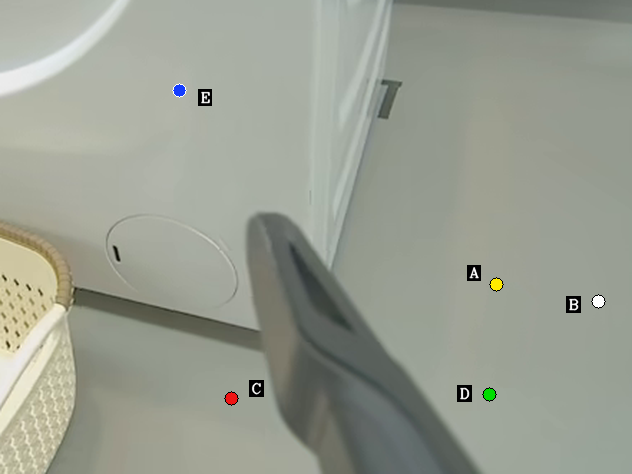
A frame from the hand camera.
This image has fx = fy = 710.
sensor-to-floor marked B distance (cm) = 67.7
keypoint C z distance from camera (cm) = 56.7
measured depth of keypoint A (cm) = 68.3
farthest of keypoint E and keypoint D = keypoint D
